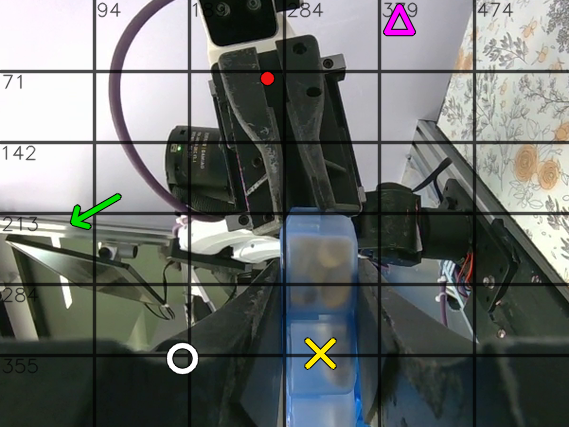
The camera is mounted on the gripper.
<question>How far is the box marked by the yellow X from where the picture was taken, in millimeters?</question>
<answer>123 millimetres</answer>
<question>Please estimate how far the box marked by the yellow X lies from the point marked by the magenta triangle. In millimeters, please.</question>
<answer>653 millimetres</answer>
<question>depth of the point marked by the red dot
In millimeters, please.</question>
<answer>216 millimetres</answer>
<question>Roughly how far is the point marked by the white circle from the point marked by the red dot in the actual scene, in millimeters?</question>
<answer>195 millimetres</answer>
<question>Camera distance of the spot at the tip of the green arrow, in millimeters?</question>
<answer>852 millimetres</answer>
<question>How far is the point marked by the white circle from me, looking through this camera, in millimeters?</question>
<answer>41 millimetres</answer>
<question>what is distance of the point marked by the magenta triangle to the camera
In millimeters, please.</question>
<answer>643 millimetres</answer>
